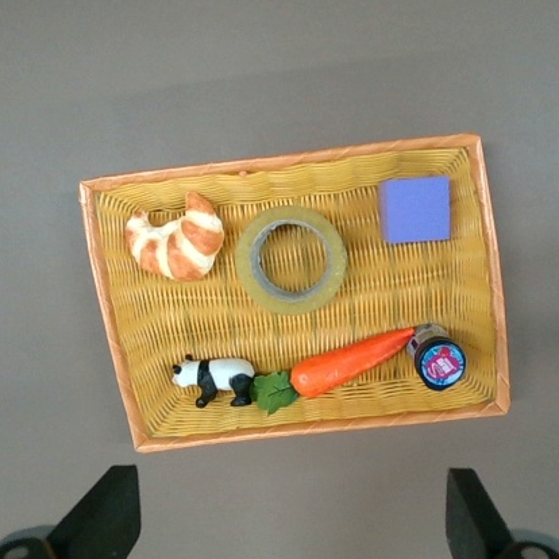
fingers to the tray @ x=446, y=282 how far
(in millimetres) Number only.
Answer:
440
Wrist camera view: which way, up or down, to aim the gripper at the tape @ x=272, y=296?
Answer:
up
Tell me whether the block @ x=412, y=204 sits left of the fingers. Return a boolean.
Answer:
False
What three-part shift, in the hand's frame, reaches the croissant @ x=178, y=249 (millimetres)? Number only. Count left and down and forward as positive.
Answer:
[138, -83, 371]
